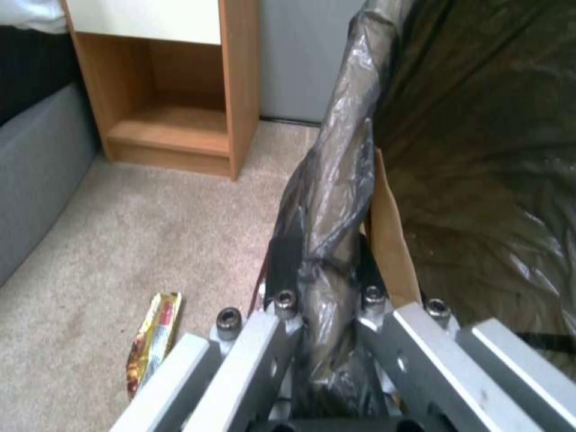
Q: Depth estimate for pixel (26,412), please. Reply in plain English.
A: I'd estimate 17.2 inches.
Q: what depth is pixel (100,391) at
Reply in plain English.
A: About 18.3 inches from the camera.
Q: Report the depth value at pixel (173,47). Reply in plain English.
A: It's about 38.5 inches away.
Q: how far between pixel (53,76) and pixel (173,47)
Reply in plain English.
A: About 15.6 inches.
